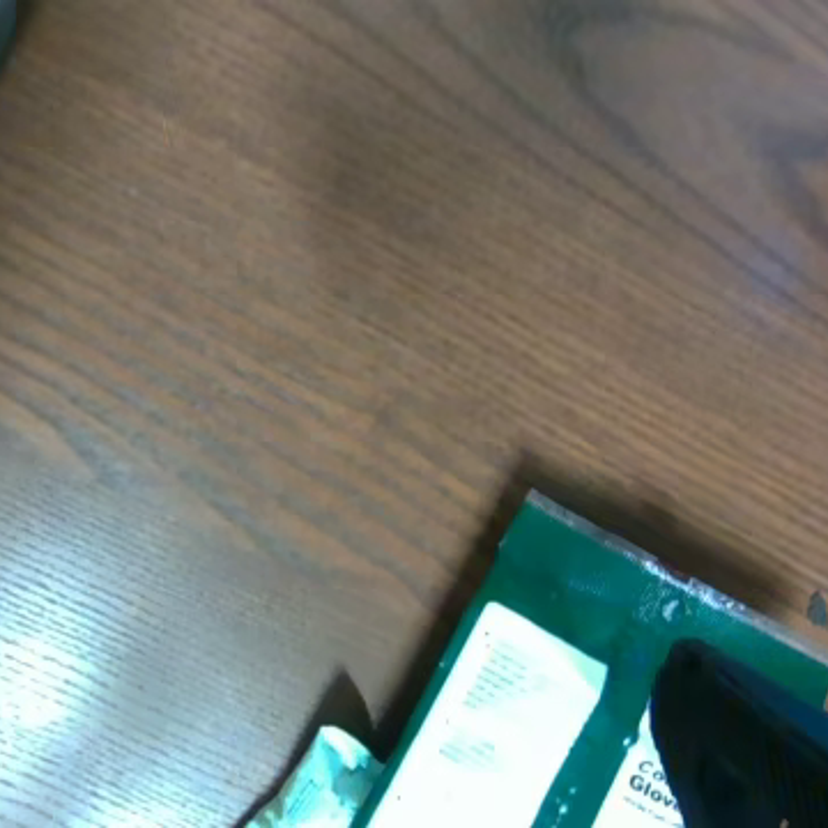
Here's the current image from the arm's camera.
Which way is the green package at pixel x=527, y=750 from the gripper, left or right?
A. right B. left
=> A
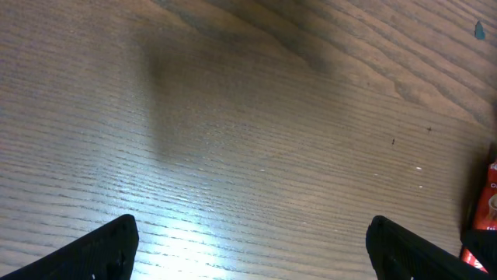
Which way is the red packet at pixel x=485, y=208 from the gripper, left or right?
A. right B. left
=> A
